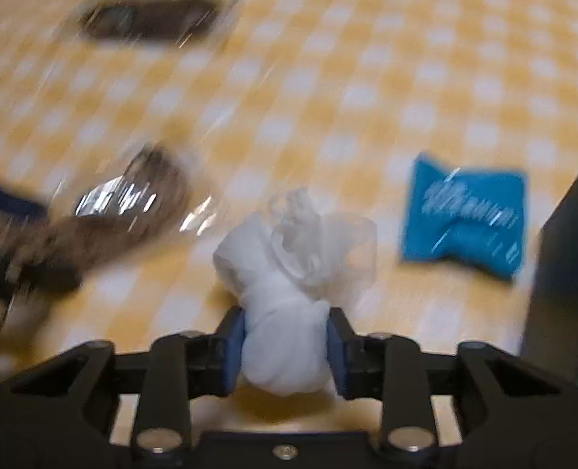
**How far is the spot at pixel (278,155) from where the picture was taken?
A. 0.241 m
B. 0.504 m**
A

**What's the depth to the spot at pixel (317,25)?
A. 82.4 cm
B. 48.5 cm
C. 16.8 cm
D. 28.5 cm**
D

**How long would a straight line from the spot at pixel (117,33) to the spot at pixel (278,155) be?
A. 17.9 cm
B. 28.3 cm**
A

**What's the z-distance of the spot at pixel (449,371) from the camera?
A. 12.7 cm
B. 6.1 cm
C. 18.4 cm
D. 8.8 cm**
D

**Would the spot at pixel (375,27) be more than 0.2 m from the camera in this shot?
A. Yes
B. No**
A

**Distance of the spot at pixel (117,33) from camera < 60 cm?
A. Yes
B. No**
A

